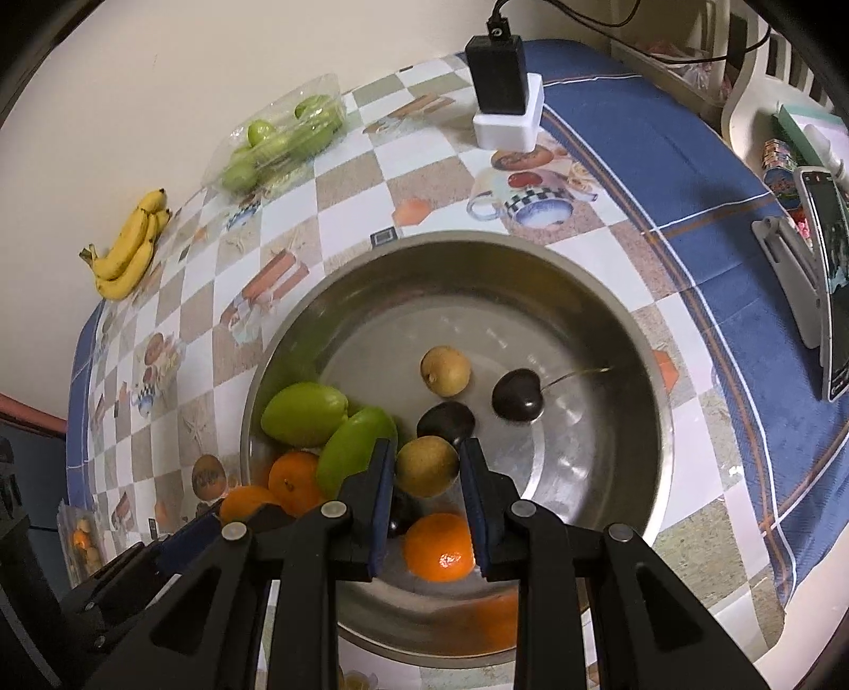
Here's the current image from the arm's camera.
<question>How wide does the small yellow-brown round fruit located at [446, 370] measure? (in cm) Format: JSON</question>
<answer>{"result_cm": 2.6}</answer>
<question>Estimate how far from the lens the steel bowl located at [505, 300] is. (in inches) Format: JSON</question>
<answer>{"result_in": 7.1}</answer>
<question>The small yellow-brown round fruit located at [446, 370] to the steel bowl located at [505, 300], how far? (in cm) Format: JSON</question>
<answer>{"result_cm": 5.7}</answer>
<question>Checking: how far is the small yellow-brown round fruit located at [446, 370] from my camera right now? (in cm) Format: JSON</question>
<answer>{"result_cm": 16.2}</answer>
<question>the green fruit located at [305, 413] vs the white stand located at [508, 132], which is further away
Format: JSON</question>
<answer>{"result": "white stand"}</answer>
